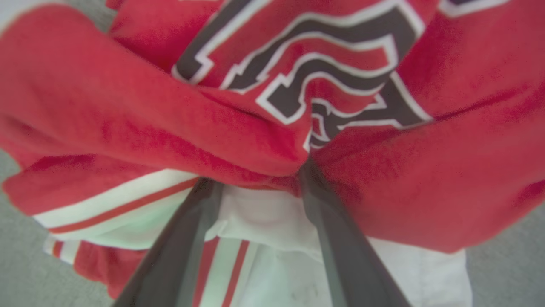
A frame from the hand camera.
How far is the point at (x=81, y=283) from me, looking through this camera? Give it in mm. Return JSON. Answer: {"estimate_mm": 114}
